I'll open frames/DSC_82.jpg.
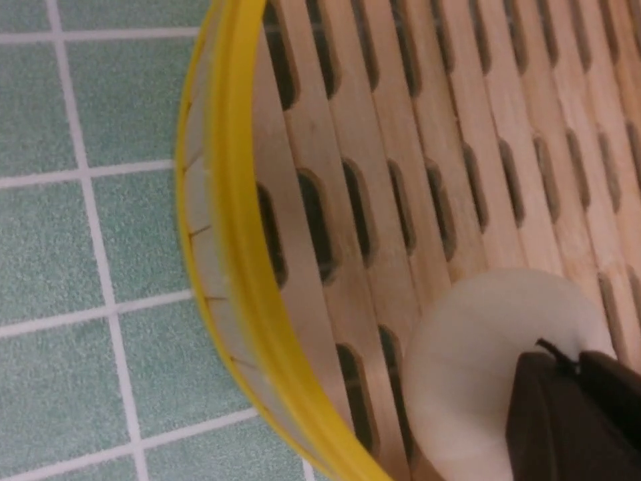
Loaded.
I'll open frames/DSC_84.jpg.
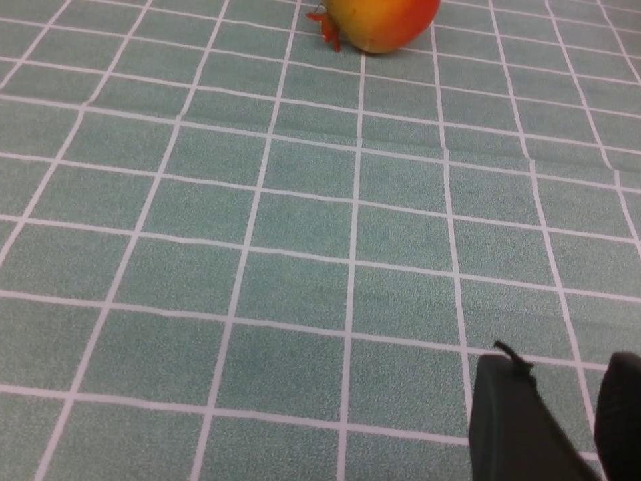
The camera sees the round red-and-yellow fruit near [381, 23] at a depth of 36 centimeters.
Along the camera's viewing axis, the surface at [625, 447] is 10 centimeters out.
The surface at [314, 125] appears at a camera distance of 34 centimeters.
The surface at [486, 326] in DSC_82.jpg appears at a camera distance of 12 centimeters.
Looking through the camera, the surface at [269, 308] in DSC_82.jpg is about 13 centimeters away.
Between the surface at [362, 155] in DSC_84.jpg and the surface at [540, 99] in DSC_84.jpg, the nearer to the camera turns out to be the surface at [362, 155] in DSC_84.jpg.
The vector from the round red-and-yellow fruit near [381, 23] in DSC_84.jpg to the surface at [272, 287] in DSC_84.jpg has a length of 19 centimeters.
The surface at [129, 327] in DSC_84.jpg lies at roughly 24 centimeters from the camera.
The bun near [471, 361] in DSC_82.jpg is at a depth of 12 centimeters.
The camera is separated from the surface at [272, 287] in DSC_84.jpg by 26 centimeters.
